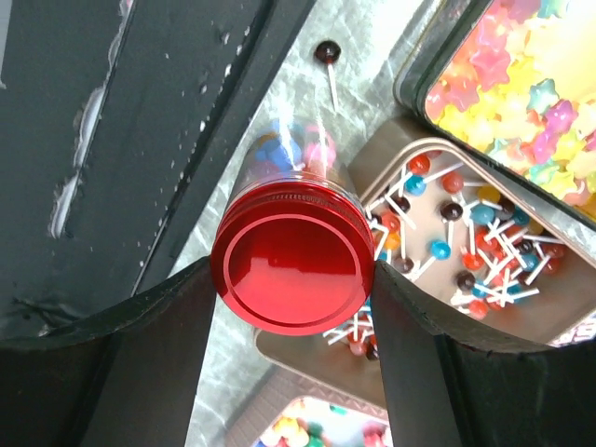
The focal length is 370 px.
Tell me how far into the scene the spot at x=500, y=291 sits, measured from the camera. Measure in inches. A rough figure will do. 12 in from the camera.
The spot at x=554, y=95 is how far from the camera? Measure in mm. It's roughly 226 mm from the lens.
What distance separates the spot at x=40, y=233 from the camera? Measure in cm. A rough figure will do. Somewhere near 26 cm.
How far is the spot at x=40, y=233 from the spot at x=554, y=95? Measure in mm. Close to 362 mm.
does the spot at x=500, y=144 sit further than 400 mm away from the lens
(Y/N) N
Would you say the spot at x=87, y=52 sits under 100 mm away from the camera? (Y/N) N
